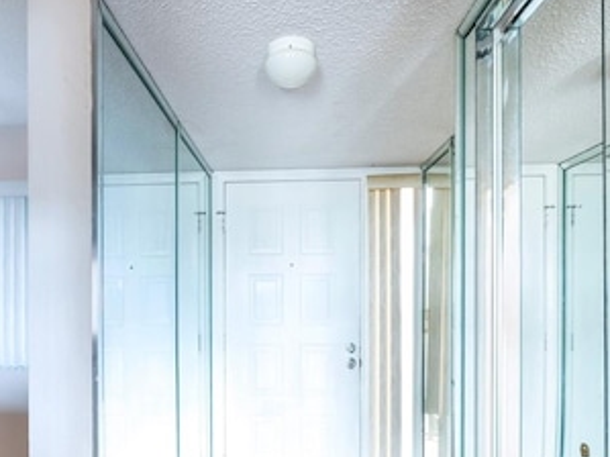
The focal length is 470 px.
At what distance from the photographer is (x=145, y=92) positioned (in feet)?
6.28

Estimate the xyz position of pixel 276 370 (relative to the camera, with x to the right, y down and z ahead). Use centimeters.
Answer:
(-23, 106, 327)

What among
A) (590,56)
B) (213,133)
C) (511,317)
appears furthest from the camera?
(213,133)

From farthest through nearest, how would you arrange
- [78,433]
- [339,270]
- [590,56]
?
[339,270], [590,56], [78,433]

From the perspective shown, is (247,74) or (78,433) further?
(247,74)

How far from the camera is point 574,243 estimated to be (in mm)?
2030

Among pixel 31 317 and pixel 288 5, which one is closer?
pixel 31 317

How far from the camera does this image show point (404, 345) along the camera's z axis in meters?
3.35

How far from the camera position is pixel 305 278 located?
340 centimetres

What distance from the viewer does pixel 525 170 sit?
5.25 ft

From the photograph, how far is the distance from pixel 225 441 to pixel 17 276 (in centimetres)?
192

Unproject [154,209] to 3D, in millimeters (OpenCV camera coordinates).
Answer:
(-670, -67, 1992)

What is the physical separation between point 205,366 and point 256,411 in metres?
0.57

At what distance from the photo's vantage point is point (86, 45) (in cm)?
136

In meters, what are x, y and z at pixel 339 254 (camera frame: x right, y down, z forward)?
(0.22, 0.22, 3.43)

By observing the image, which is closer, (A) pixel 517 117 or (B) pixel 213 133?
(A) pixel 517 117

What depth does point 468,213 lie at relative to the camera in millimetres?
1633

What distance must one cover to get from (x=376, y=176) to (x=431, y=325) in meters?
1.12

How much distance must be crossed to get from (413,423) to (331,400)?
597mm

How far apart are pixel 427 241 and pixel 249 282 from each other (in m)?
1.27

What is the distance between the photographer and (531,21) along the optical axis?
1.60 m

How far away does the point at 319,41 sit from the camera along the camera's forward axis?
177 cm

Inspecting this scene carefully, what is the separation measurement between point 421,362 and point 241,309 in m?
1.34
